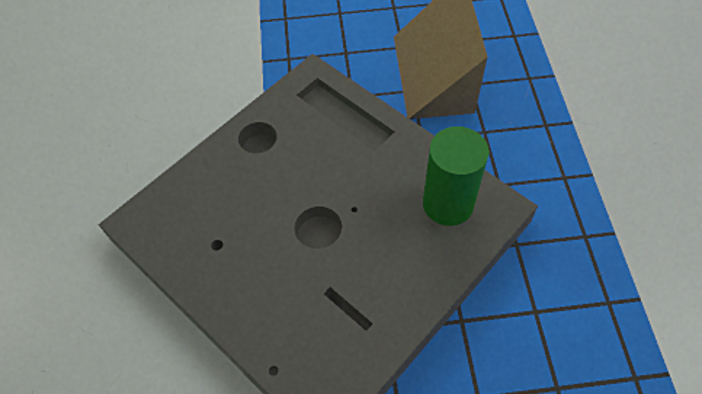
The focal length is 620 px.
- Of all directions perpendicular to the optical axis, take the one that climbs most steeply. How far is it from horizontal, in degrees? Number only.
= 31
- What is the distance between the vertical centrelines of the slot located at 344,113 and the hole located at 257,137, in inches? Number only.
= 2.3
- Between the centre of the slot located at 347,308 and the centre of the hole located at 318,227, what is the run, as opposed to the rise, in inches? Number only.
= 2.1
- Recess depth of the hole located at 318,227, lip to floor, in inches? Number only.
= 0.5
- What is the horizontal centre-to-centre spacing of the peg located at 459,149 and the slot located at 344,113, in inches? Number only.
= 3.7
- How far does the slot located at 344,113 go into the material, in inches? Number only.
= 0.3
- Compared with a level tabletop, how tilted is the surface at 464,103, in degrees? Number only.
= 90
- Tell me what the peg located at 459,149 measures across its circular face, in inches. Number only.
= 1.2
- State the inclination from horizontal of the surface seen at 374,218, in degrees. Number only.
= 0
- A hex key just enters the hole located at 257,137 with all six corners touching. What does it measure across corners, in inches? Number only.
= 1.0
